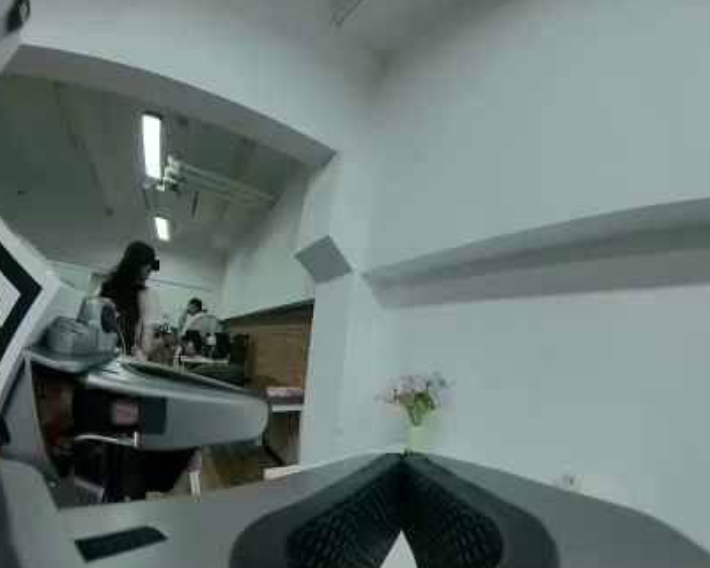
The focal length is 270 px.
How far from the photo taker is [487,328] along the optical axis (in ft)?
2.703

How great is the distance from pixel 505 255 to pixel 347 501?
0.933 meters

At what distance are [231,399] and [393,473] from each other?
8.9cm

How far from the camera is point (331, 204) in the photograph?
128.0 centimetres

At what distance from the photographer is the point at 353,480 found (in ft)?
0.260

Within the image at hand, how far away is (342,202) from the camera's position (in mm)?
1287

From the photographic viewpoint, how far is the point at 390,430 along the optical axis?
107.9cm

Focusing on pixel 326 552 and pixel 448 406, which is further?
pixel 448 406

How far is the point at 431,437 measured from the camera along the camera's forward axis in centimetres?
88.3

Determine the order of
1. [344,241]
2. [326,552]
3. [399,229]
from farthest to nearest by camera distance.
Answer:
1. [344,241]
2. [399,229]
3. [326,552]

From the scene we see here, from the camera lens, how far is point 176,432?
0.105 metres

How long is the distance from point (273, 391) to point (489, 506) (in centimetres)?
196.5

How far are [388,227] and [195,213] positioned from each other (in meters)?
4.403

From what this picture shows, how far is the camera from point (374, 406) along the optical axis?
46.14 inches

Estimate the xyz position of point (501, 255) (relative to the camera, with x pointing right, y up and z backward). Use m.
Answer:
(0.493, 0.109, -0.831)

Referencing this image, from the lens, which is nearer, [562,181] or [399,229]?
[562,181]

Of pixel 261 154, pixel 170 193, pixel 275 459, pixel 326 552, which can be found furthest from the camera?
pixel 170 193

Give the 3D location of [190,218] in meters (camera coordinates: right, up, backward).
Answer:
(-2.631, 1.086, -4.113)

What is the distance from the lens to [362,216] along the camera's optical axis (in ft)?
4.356

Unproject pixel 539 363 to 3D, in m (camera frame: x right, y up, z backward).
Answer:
(0.538, -0.224, -0.647)

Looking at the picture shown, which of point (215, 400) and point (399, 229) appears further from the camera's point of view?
point (399, 229)

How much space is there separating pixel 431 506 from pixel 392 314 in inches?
46.86

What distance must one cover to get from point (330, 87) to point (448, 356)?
1.625 metres
